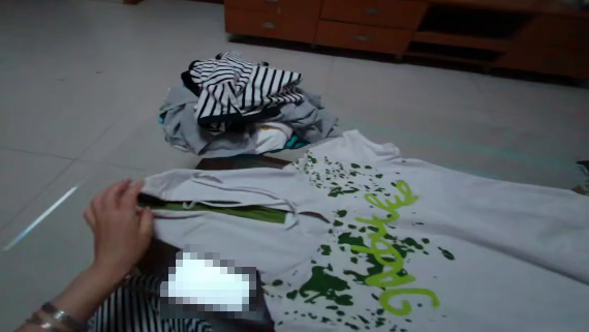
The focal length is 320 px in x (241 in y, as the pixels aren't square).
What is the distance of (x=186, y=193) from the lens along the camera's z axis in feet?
1.796

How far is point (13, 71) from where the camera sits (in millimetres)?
1516

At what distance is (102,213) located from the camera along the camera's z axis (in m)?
0.430

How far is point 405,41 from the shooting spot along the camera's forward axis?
1.631 m

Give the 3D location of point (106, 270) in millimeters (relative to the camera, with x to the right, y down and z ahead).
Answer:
(-220, 160, 401)

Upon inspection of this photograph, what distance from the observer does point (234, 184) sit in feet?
1.885

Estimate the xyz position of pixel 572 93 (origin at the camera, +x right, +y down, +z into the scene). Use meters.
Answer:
(1.496, -0.518, 1.723)

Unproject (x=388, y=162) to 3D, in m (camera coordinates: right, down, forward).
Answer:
(0.188, -0.011, 0.657)

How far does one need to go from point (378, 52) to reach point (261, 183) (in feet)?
5.120

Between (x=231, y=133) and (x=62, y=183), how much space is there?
2.502 ft

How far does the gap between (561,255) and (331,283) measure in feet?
1.206

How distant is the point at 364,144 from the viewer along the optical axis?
0.683 meters

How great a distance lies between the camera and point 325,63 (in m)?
1.779

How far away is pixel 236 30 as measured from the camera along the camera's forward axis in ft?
5.244

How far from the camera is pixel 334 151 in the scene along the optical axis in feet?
2.164

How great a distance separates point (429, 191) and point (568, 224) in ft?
0.756
